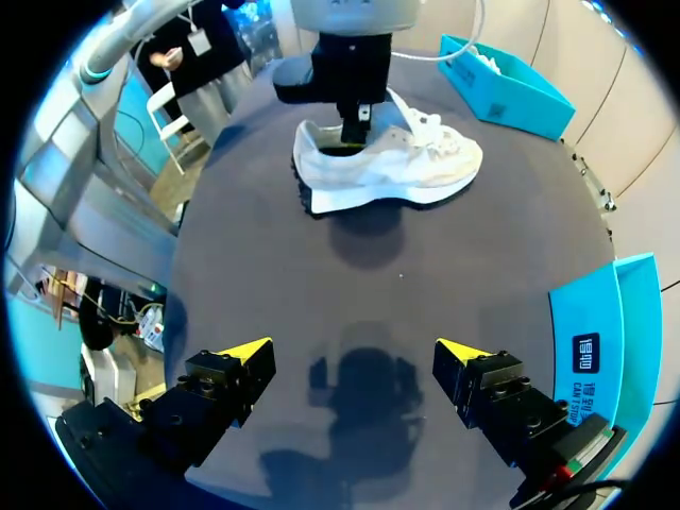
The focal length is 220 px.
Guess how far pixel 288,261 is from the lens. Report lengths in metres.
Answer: 0.30 metres
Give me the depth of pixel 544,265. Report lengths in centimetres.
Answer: 27 centimetres
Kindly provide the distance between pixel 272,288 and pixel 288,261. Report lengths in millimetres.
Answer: 43 millimetres
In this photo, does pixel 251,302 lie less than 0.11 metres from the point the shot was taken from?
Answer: nope
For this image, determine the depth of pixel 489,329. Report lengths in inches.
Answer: 10 inches
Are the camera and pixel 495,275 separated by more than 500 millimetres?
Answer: nope
